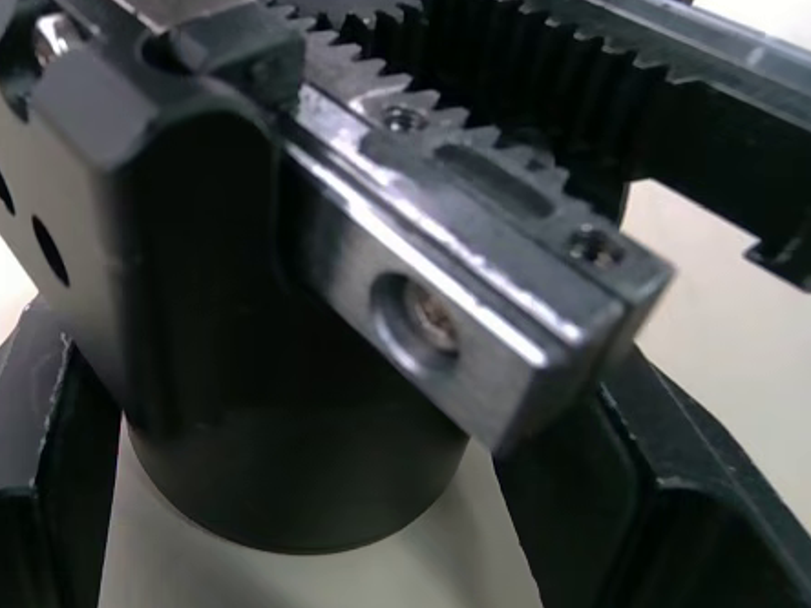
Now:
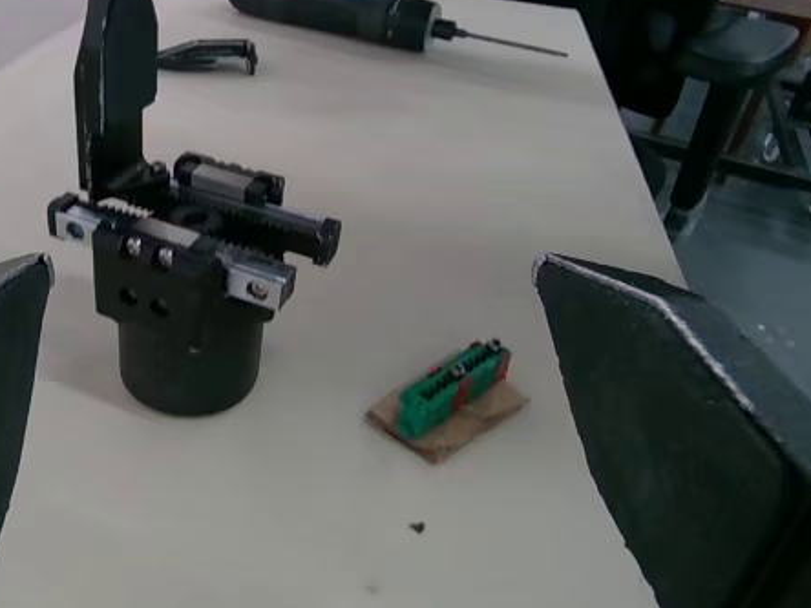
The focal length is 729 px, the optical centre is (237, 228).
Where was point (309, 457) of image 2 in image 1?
out of view
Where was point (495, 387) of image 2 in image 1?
out of view
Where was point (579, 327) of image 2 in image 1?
on the gripper
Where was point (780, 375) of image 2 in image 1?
on the gripper
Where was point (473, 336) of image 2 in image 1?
out of view
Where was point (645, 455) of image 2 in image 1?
on the gripper
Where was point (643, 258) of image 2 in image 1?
out of view
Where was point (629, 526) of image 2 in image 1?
on the gripper
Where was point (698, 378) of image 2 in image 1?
on the gripper
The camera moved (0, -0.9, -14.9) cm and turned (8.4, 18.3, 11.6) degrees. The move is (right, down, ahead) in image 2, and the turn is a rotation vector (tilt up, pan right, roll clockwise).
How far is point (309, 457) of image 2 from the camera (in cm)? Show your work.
In image 1: out of view, so can't triangulate
Depth by eye ≈ 22.5 cm
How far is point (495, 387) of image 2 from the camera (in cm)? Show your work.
In image 1: out of view, so can't triangulate
Depth by eye ≈ 24.6 cm
